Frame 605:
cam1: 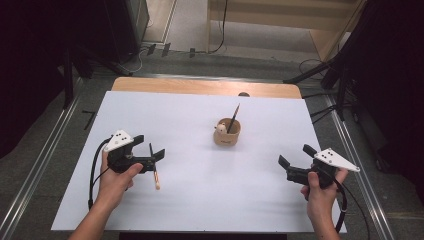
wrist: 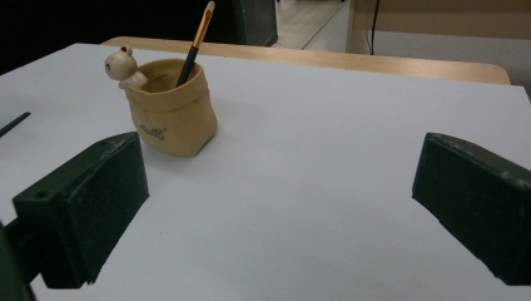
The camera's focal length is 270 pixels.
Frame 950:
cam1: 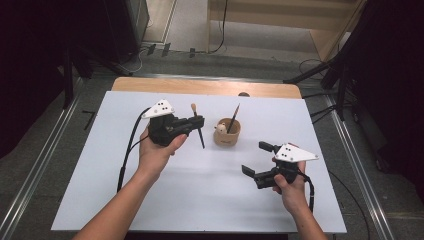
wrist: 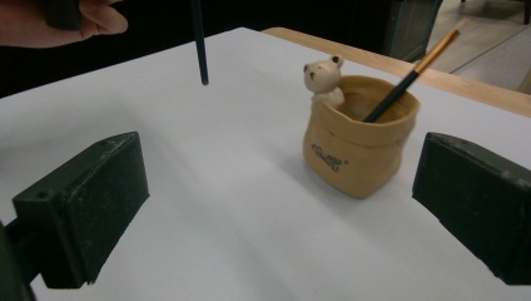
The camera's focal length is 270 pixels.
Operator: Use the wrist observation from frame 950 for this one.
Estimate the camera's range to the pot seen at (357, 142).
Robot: Approximately 19.1 cm
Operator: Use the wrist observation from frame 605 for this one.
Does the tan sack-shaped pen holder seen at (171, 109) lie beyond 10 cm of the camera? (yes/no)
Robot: Yes
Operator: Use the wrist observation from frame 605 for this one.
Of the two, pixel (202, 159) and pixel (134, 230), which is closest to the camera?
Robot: Pixel (134, 230)
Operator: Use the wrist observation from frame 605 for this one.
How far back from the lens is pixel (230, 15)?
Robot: Approximately 149.7 cm
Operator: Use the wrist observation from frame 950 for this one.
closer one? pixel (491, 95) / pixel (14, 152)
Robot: Pixel (14, 152)
